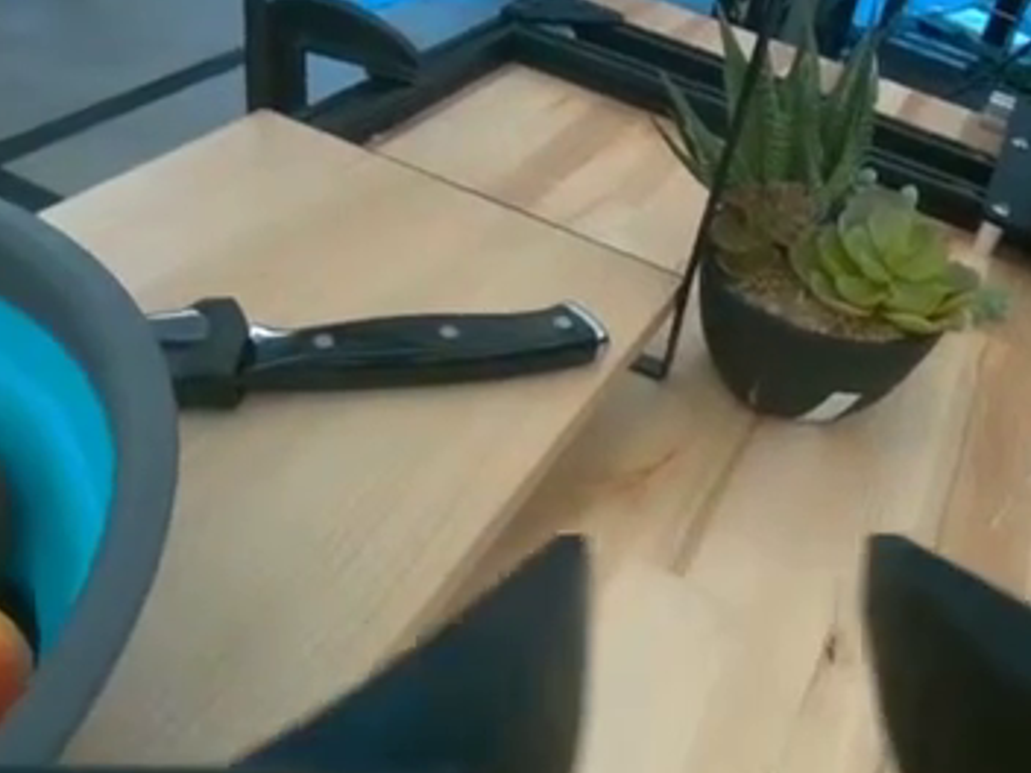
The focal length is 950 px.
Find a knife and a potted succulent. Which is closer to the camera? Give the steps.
Knife: at (229, 355), depth ~ 26.3 cm
Potted succulent: at (836, 288), depth ~ 34.5 cm
Comparison: 26.3 < 34.5
Closer: knife
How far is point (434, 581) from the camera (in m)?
0.241
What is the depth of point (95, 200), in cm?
33.1
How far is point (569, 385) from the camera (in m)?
0.305
